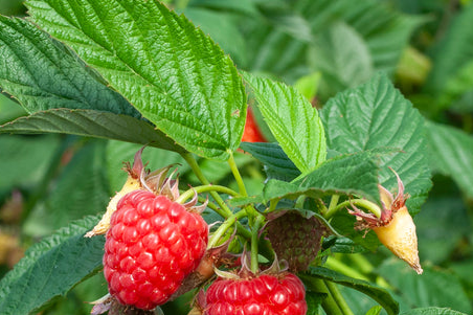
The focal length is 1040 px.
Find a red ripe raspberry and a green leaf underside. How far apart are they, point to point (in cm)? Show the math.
Red ripe raspberry: pixel (151, 248), depth ≈ 20.1 cm
Green leaf underside: pixel (7, 60), depth ≈ 22.1 cm
Difference across the image ≈ 5.0 cm
Depth difference = 22.1 - 20.1 = 2.0 cm
Total distance = √(difference across the image² + depth difference²) = √(5.0² + 2.0²) = 5.4 cm
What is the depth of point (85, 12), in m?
0.215
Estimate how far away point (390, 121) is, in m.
0.258
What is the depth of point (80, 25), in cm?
21.4
